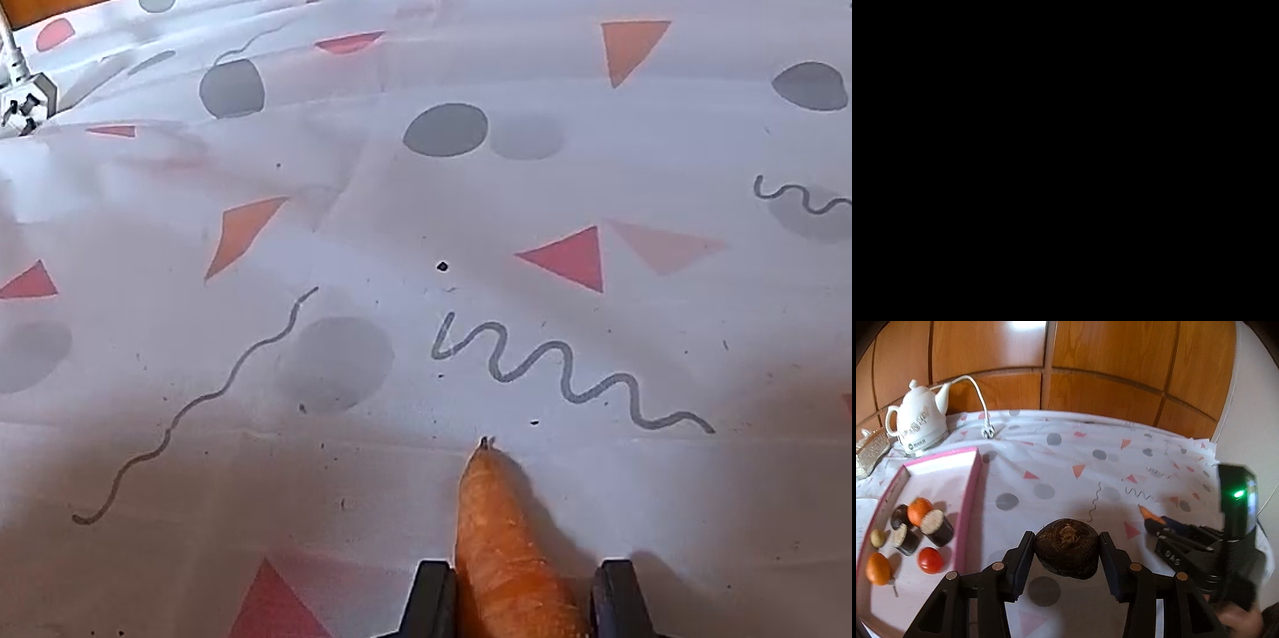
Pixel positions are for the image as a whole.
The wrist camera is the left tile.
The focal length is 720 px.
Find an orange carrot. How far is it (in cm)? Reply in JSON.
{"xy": [512, 578], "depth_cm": 11.6}
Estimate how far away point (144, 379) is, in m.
0.172
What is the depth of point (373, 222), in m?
0.211
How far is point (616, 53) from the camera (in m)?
0.246
